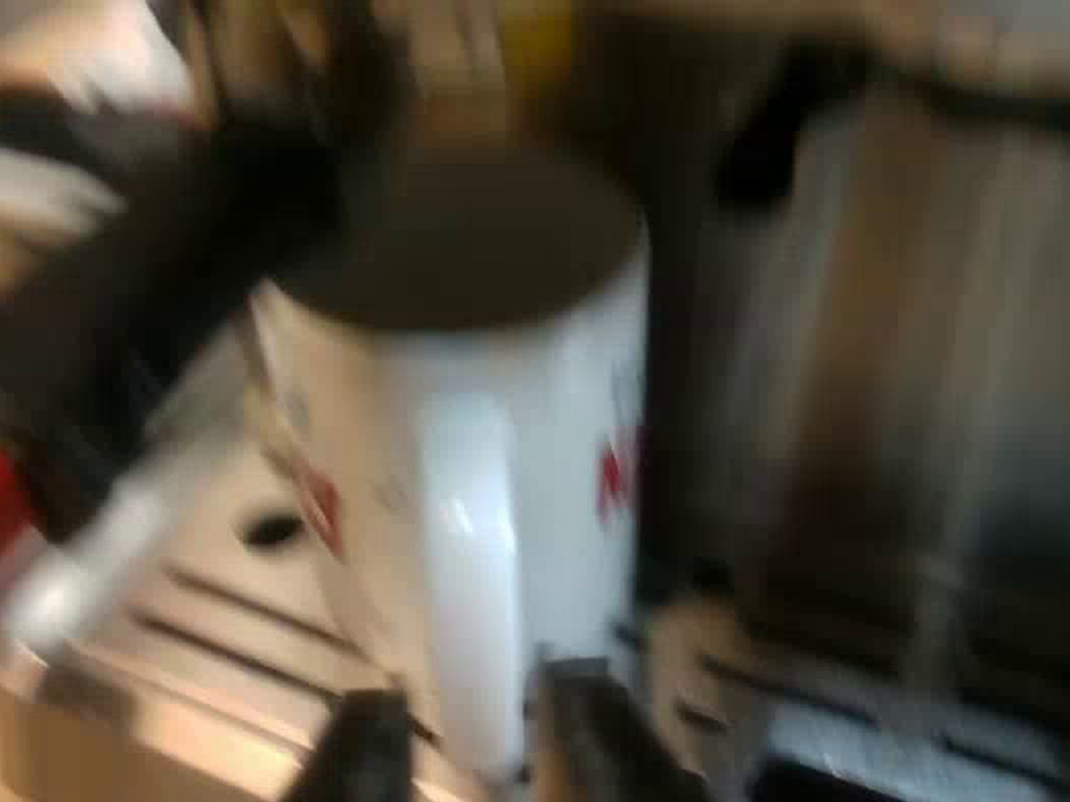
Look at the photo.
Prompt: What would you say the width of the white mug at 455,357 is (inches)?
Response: 2.9 inches

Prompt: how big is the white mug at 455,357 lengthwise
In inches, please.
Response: 5.2 inches

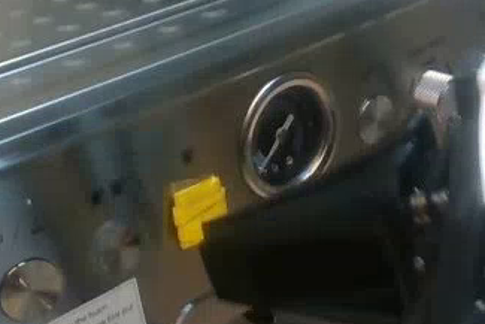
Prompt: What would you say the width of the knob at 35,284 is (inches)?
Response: 0.7 inches

